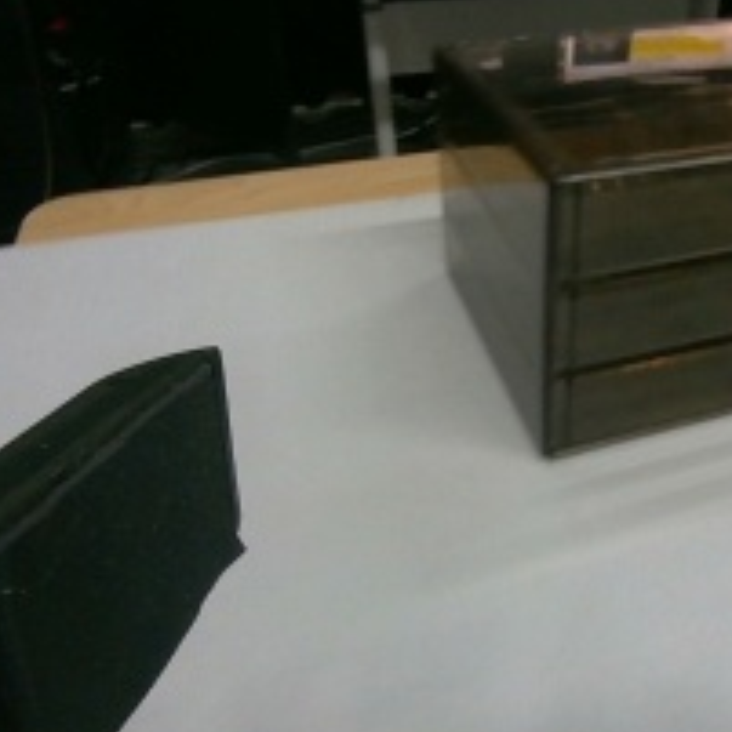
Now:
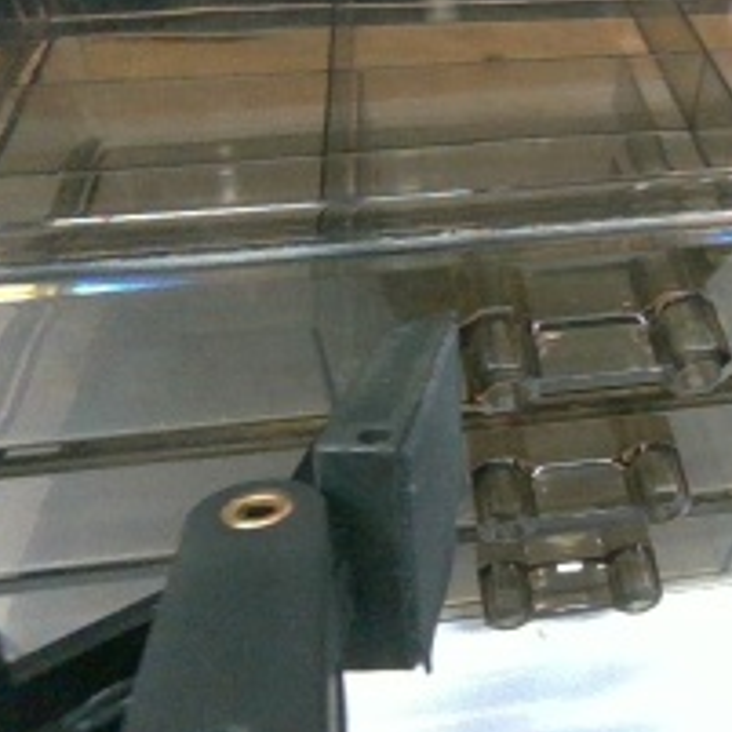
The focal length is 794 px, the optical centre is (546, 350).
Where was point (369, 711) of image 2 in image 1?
out of view
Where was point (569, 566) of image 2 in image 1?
out of view
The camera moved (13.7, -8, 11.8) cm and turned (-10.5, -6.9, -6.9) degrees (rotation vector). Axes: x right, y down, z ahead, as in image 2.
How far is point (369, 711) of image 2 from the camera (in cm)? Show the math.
In image 1: out of view, so can't triangulate
Depth by eye ≈ 15.6 cm
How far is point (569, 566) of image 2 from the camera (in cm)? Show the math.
In image 1: out of view, so can't triangulate
Depth by eye ≈ 14.6 cm
